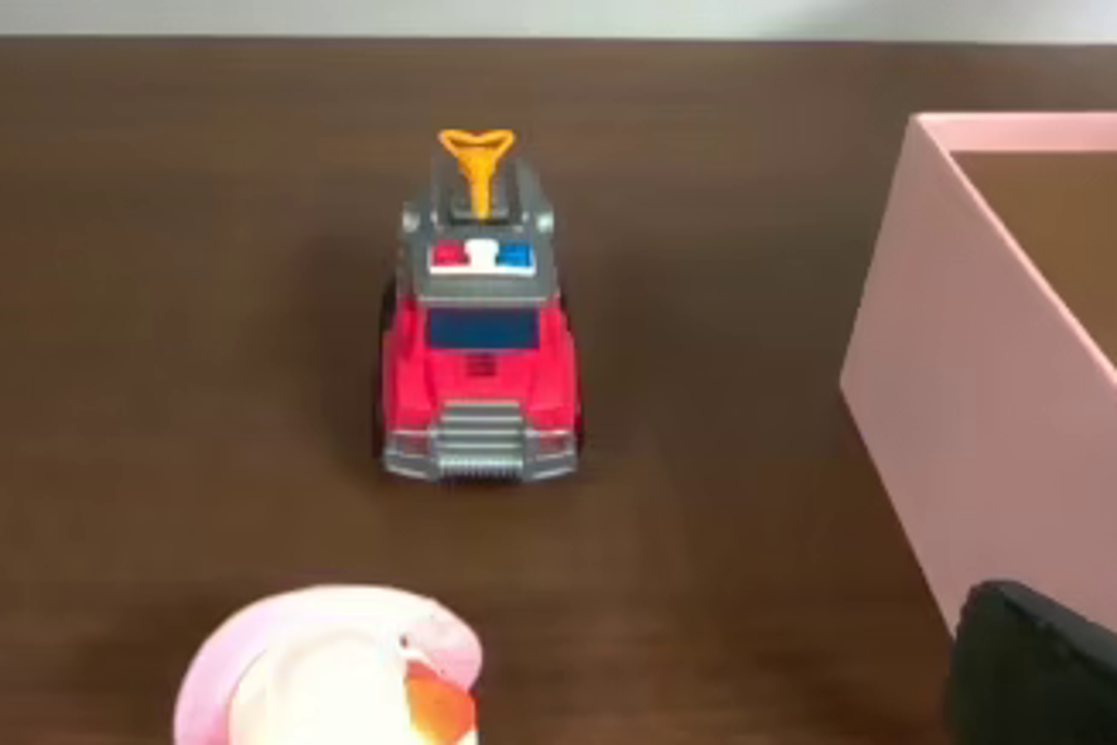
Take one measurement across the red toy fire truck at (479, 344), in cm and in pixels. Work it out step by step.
True span ~ 10.7 cm
Edges: (479, 134), (479, 476)
Span in pixels = 476 - 134 = 342 px
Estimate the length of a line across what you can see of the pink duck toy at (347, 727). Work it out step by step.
True span ~ 6.7 cm
Edges: (175, 727), (473, 727)
Span in pixels = 473 - 175 = 298 px
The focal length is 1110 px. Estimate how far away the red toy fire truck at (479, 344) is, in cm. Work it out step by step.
Distance from the camera = focal length * true span / span in pixels = 1110 * 10.7 / 342 = 34.7 cm
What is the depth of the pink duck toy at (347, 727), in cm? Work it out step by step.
Distance from the camera = focal length * true span / span in pixels = 1110 * 6.7 / 298 = 25.0 cm
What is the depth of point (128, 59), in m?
0.606
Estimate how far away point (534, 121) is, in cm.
54.2
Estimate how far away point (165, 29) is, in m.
0.633
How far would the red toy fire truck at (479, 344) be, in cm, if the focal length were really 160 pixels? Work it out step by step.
Distance from the camera = focal length * true span / span in pixels = 160 * 10.7 / 342 = 5.0 cm
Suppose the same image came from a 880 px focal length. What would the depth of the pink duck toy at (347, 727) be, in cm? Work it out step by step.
Distance from the camera = focal length * true span / span in pixels = 880 * 6.7 / 298 = 19.8 cm
